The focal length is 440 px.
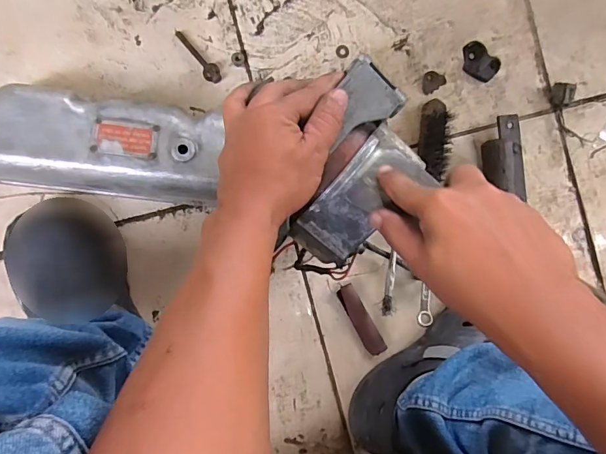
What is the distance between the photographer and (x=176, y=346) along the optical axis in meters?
0.217

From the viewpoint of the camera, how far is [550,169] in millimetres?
629

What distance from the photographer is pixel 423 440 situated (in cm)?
46.0

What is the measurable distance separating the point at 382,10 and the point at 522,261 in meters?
0.460

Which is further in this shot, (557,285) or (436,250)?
(436,250)

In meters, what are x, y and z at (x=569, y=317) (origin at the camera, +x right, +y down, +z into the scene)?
(0.138, 0.047, 0.230)

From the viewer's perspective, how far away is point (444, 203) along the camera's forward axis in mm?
271

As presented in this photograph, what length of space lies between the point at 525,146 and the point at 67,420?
0.627 m

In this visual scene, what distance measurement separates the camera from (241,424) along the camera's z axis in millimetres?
203

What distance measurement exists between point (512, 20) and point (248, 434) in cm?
64.3

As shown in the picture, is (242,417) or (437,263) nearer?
(242,417)

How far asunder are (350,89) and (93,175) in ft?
0.968

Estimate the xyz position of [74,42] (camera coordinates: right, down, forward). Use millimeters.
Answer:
(-280, -226, 540)

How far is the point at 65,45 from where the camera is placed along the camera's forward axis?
53.9 centimetres

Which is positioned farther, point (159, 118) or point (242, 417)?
point (159, 118)

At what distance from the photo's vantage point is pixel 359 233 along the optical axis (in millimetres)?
374

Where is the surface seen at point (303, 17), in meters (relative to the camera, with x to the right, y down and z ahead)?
(0.000, -0.274, 0.577)

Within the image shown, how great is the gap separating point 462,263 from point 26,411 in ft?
0.769

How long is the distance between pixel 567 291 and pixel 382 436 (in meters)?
0.360

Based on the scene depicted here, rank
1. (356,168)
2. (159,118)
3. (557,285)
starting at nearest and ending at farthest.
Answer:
(557,285) < (356,168) < (159,118)

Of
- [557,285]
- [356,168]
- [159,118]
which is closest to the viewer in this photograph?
[557,285]

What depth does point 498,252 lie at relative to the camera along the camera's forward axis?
0.828 ft

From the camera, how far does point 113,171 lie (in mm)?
472
